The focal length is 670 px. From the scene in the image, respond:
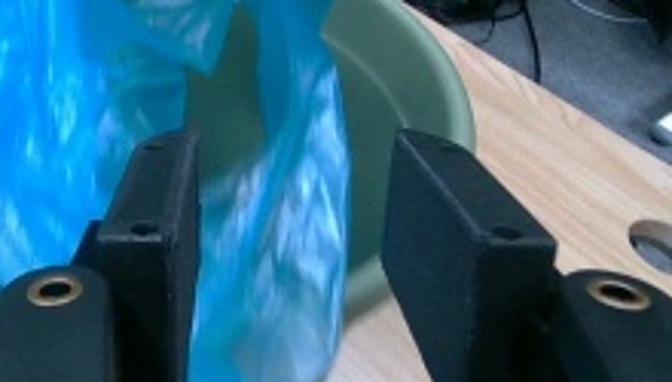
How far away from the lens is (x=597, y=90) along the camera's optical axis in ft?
5.667

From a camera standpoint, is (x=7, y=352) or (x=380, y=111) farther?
(x=380, y=111)

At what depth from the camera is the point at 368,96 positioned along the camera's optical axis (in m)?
0.285

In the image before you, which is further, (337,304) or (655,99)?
(655,99)

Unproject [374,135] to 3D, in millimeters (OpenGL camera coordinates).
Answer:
(15, 23, -284)

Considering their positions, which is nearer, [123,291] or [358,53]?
[123,291]

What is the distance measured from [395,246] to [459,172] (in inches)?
0.71

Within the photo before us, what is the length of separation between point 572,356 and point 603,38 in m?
2.011

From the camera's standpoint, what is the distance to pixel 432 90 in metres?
0.248

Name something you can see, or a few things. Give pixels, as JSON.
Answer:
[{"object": "bag", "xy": [41, 65]}]

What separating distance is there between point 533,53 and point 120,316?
183.5 cm

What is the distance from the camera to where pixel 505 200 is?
85 mm

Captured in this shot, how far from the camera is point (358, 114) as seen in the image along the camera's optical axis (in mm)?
290

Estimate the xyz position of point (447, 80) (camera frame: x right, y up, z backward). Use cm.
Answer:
(3.8, 3.9, -24.2)

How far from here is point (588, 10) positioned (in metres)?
2.001

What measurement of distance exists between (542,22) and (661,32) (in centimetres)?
30.7

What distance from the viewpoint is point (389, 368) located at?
0.386 metres

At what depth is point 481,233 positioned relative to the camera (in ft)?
0.251
